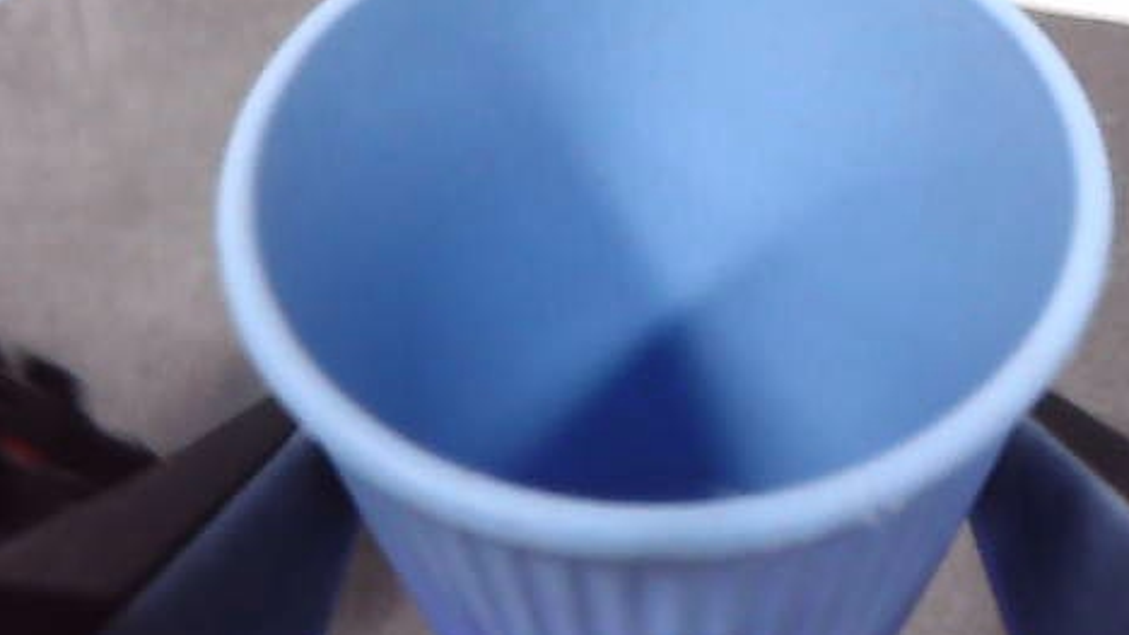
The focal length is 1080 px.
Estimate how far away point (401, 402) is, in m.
0.119
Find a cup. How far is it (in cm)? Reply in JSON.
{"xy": [667, 228], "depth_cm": 14.3}
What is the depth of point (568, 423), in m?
0.157
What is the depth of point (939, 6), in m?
0.105
